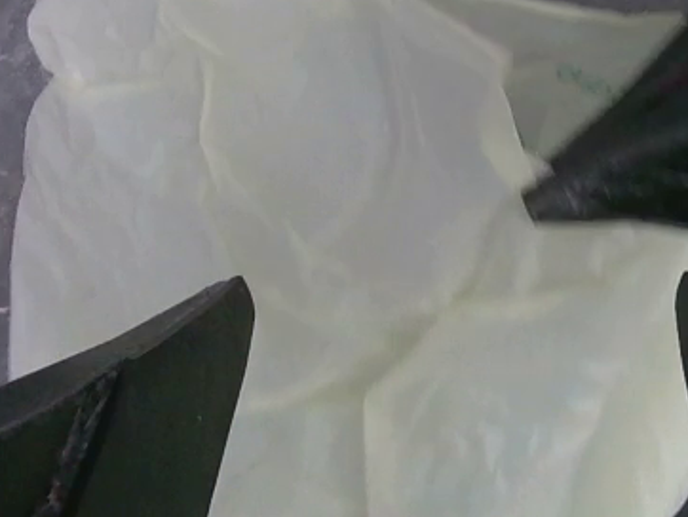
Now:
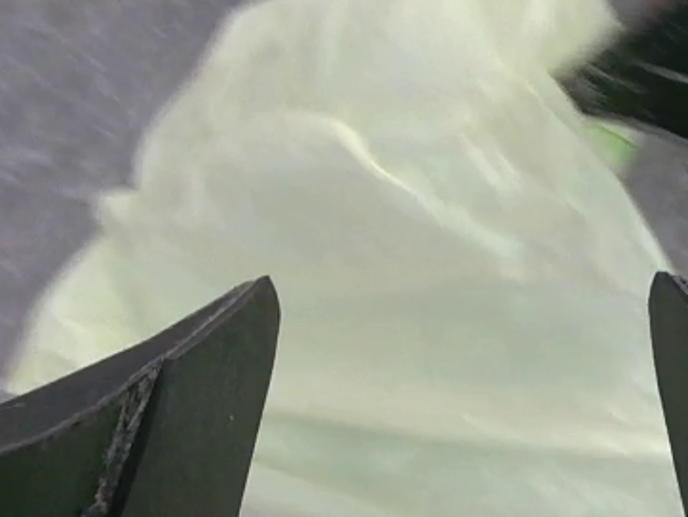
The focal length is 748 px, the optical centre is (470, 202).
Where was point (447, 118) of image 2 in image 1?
moved
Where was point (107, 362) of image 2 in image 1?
on the gripper
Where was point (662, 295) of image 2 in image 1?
on the gripper
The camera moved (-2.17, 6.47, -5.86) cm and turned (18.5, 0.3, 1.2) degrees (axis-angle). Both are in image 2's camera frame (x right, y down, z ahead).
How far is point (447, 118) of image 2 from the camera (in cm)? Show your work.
Match in image 1: it moved, so can't triangulate
Depth ≈ 26.0 cm
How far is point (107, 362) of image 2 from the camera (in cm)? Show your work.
Match in image 1: it moves with the camera, so can't triangulate
Depth ≈ 10.0 cm
